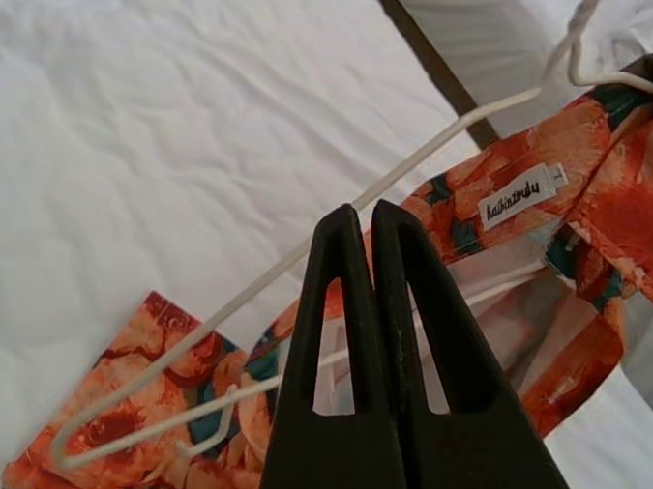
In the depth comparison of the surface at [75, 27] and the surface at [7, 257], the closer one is the surface at [7, 257].
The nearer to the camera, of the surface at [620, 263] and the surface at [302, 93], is the surface at [620, 263].
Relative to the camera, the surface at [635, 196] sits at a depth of 24.0 cm.
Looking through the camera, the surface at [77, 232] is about 45.2 cm away.
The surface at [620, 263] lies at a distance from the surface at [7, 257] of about 37.0 cm.
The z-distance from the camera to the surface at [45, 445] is 36.1 cm.
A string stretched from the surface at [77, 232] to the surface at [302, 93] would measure 34.4 cm.
